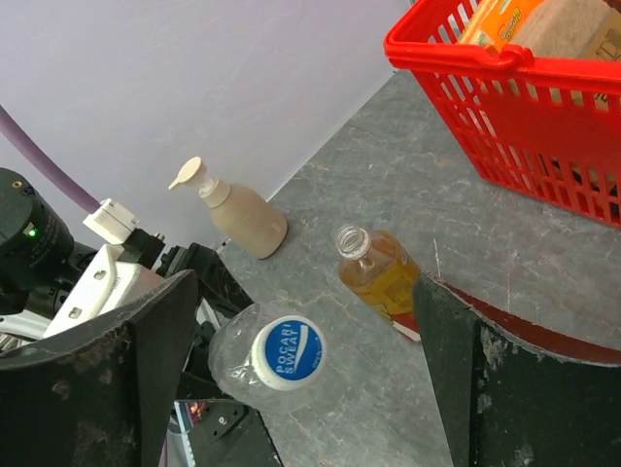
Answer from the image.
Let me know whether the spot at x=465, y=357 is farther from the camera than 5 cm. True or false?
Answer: true
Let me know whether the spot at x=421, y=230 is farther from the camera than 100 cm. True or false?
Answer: false
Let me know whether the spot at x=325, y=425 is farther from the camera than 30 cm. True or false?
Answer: true
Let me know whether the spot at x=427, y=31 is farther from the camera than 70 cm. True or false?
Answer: false
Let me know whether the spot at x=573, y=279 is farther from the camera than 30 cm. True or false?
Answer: true
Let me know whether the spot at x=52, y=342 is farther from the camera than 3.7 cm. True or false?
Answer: true
